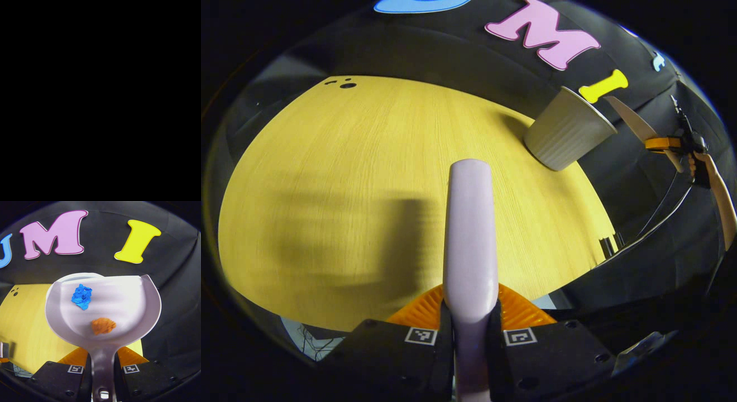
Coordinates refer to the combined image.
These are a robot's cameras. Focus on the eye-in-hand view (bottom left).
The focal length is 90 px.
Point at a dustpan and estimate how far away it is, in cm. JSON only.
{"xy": [135, 313], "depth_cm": 15.9}
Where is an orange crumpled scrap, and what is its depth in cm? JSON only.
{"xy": [103, 325], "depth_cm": 15.4}
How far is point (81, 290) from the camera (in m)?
0.176
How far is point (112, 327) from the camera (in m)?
0.153
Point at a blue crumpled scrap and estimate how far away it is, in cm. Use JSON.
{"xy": [82, 296], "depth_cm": 17.4}
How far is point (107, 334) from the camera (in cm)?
14.9
